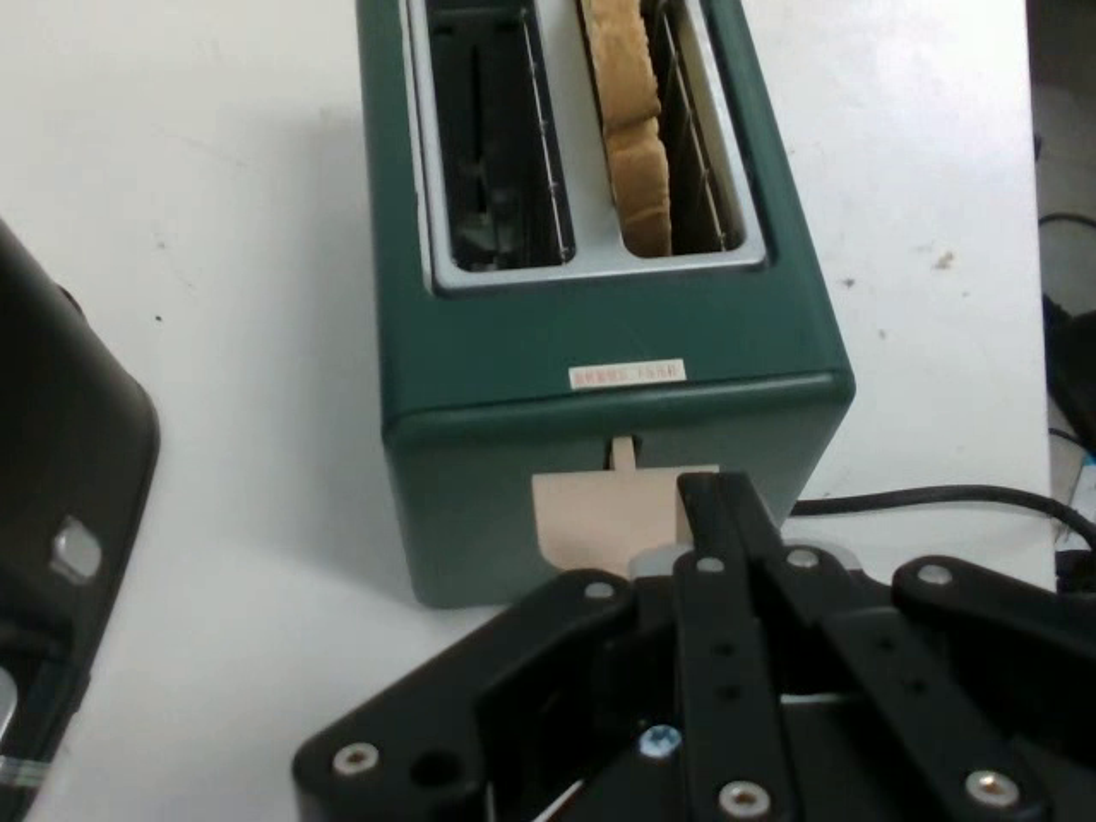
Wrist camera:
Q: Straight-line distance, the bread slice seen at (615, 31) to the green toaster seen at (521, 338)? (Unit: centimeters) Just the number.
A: 8.2
